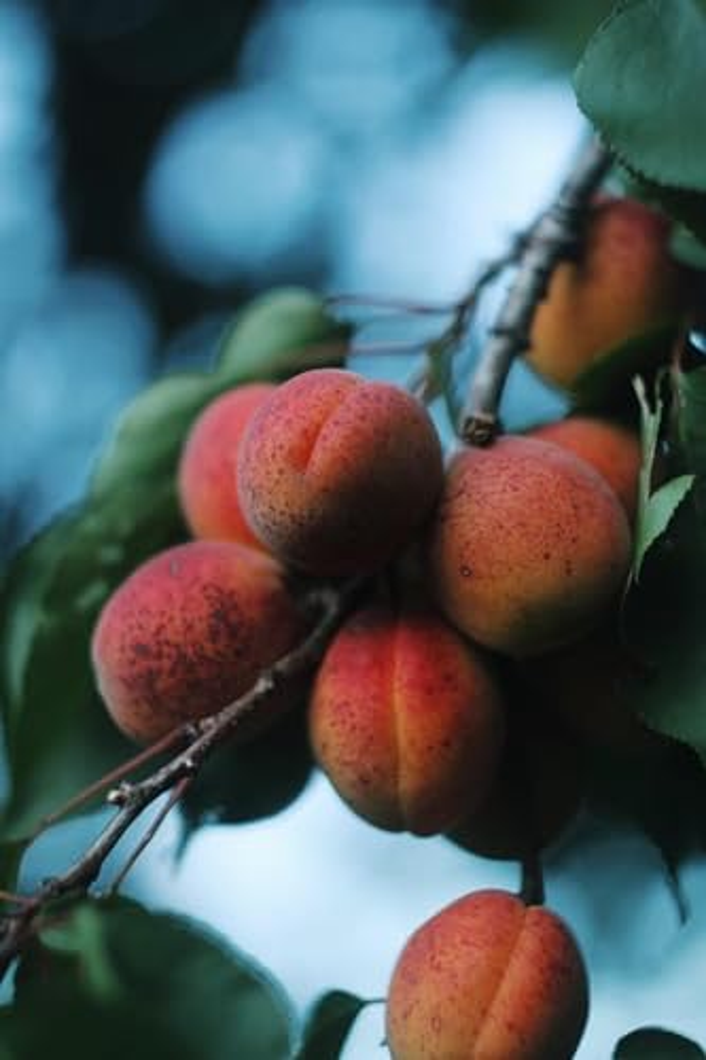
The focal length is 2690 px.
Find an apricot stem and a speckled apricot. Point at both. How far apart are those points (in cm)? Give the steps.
Apricot stem: pixel (531, 291), depth ≈ 62.6 cm
Speckled apricot: pixel (406, 719), depth ≈ 53.9 cm
Difference in the image plane ≈ 9.9 cm
Depth difference = 62.6 − 53.9 = 8.7 cm
Distance = √(difference in the image plane² + depth difference²) = √(9.9² + 8.7²) = 13.2 cm
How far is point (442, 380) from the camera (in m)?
0.622
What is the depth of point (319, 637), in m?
0.556
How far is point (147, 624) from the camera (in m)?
0.555
